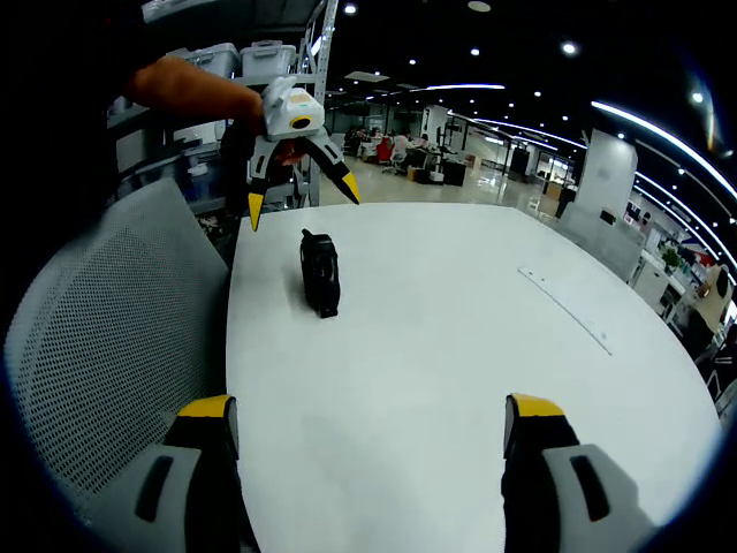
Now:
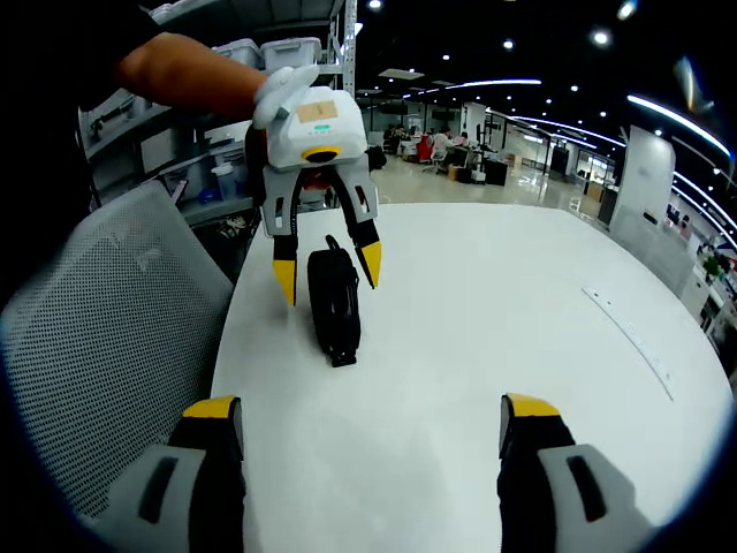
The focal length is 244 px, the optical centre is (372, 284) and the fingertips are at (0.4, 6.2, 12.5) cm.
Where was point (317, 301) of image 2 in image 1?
[310, 270]
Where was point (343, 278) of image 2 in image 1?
[329, 253]
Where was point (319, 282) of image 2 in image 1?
[310, 254]
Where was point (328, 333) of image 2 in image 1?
[319, 294]
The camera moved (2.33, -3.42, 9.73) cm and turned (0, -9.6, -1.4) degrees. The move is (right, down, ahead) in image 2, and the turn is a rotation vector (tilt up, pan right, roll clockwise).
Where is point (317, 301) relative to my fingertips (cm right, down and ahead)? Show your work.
In image 1: (310, 270)
Lens distortion: small
Corrected for the turn = (310, 270) rotated by (0, 9.6, 1.4) degrees = (352, 269)
Disparity in x = 352 − 317 = 35 px
Pixels from centre = 352 − 372 = -20 px
Depth = (focal length × move right − pixels from centre × move ahead) ÷ disparity = (244 × 2.33 − (-20) × 9.73) ÷ 35 = (568.52 − (-194.6)) ÷ 35 = 763.12 ÷ 35 = 21.8 cm
Right of the camera ≈ -5.1 cm
Down from the camera ≈ 1.5 cm
Offset = (right, down, depth) − fingertips = (-5.1, 1.5, 21.8) − (0.4, 6.2, 12.5) = (-5.5, -4.7, 9.3) cm
Between the fingers? no
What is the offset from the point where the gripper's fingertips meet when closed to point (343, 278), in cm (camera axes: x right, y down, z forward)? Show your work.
In image 1: (329, 253)
Lens distortion: small
Corrected for the turn = (329, 253) rotated by (0, 9.6, 1.4) degrees = (371, 253)
Disparity in x = 371 − 343 = 28 px
Pixels from centre = 371 − 372 = -1 px
Depth = (focal length × move right − pixels from centre × move ahead) ÷ disparity = (244 × 2.33 − (-1) × 9.73) ÷ 28 = (568.52 − (-9.73)) ÷ 28 = 578.25 ÷ 28 = 20.7 cm
Right of the camera = (x − centre x) × depth ÷ focal length = (343 − 372) × 20.7 ÷ 244 = -2.5 cm
Down from the camera = (y − centre y) × depth ÷ focal length = (278 − 284) × 20.7 ÷ 244 = -0.5 cm
Offset = (right, down, depth) − fingertips = (-2.5, -0.5, 20.7) − (0.4, 6.2, 12.5) = (-2.9, -6.7, 8.2) cm
Between the fingers? no
